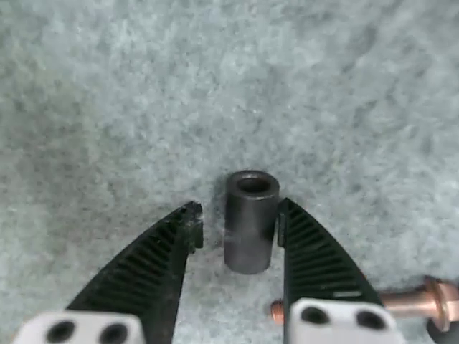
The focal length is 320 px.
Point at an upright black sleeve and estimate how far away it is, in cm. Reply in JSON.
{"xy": [250, 218], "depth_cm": 10.6}
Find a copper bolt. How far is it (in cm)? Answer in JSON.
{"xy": [419, 302], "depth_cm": 12.9}
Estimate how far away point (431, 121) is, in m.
0.10
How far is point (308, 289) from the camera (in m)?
0.09
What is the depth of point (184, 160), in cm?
11.2
